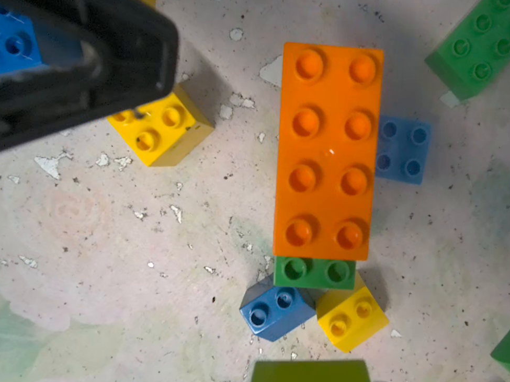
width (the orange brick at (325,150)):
3.1 cm
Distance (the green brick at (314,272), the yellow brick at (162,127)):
9.6 cm
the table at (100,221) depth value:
21.0 cm
